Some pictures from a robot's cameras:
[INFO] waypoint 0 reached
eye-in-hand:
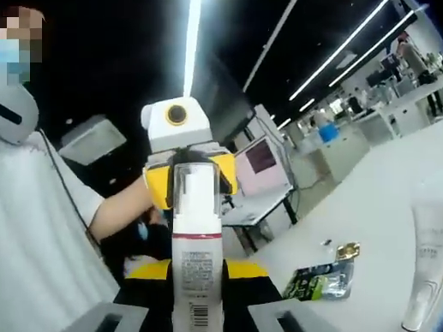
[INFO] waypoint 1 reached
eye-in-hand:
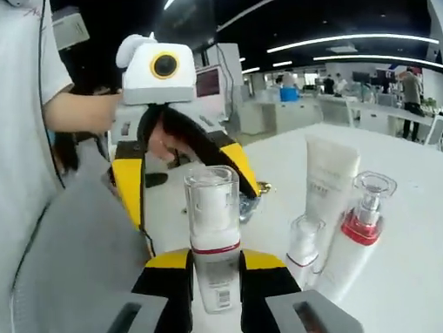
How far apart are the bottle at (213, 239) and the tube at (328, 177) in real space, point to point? approx 0.12 m
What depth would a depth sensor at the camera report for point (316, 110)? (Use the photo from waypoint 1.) 2.32 m, roughly.
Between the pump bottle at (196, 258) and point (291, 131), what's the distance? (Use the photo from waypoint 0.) It comes to 5.38 m.
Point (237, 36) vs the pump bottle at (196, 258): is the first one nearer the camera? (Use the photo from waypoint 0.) No.
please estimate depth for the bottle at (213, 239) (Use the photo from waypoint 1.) About 0.10 m from the camera.
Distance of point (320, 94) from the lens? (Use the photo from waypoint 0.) I'd estimate 4.22 m.
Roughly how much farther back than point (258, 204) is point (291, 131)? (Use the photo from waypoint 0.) Something like 4.23 m.
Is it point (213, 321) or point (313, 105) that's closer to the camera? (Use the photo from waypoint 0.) Point (213, 321) is the nearer one.
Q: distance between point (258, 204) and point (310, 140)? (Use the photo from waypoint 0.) Estimated: 2.97 m.
